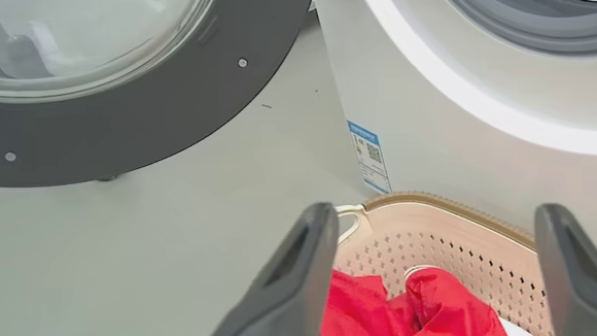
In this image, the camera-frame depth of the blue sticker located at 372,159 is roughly 26 inches.
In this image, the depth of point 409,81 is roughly 20 inches.
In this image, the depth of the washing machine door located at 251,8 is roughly 19 inches.
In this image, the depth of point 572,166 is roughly 15 inches.
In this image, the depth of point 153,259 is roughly 30 inches.
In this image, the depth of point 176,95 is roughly 19 inches.
